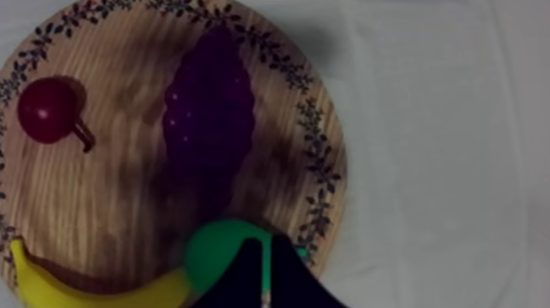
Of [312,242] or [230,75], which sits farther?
[312,242]

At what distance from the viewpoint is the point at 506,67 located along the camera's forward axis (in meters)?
0.355

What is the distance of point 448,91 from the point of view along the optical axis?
336 millimetres

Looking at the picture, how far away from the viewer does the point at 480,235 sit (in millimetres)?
348

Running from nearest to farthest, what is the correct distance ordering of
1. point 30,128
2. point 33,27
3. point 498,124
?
1. point 30,128
2. point 33,27
3. point 498,124

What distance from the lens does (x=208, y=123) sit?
0.243 m

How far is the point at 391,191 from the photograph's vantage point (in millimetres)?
323

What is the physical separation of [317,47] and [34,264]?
0.287 metres

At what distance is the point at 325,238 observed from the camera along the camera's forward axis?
298 millimetres

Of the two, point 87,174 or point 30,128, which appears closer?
point 30,128

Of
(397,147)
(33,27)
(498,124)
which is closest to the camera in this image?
(33,27)

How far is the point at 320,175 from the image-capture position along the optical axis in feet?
0.981

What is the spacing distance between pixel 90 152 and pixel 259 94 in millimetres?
139

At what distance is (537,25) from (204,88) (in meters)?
0.351

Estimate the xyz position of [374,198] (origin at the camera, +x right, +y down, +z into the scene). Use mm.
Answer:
(86, 38, 319)

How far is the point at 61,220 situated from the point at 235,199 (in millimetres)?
141

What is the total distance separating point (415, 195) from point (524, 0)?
254mm

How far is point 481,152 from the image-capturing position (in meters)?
0.347

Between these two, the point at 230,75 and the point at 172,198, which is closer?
the point at 230,75

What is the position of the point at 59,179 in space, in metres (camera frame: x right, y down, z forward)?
(-0.167, 0.019, 0.259)

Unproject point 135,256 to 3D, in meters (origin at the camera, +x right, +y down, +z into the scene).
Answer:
(-0.108, 0.079, 0.273)

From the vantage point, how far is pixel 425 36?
1.084ft

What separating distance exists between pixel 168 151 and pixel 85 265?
11.8cm
